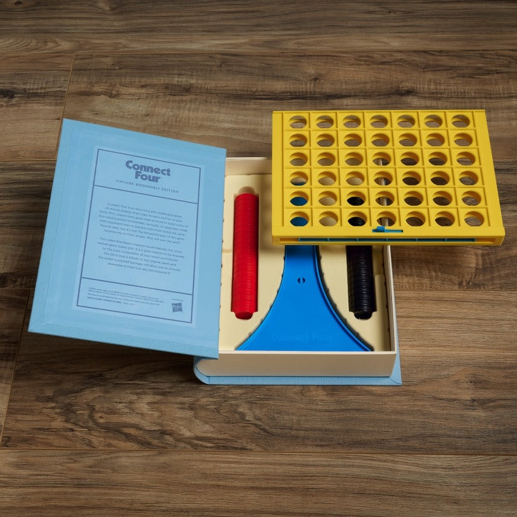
Not the length, the width: how wide is the light blue box lid at (132,242)? Reply in plain English.
The real width of the light blue box lid at (132,242) is roughly 9.3 in.
In the real world, how long is the yellow plastic frame? Reply in plain English.
Measured end to end, the yellow plastic frame is approximately 10.1 in.
distance the yellow plastic frame at (384,179) and the light blue box lid at (132,242)
Reply in plain English.
Measured point to point, the yellow plastic frame at (384,179) and the light blue box lid at (132,242) are 12.1 in apart.
